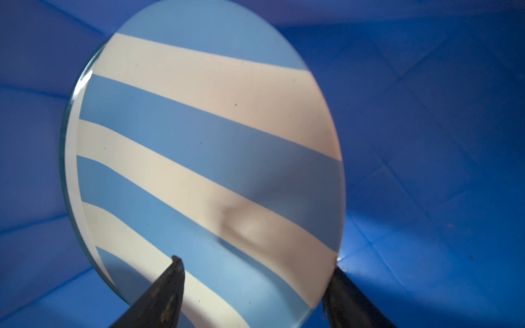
distance from fingertips to the blue-white striped plate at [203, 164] (inches)	2.3
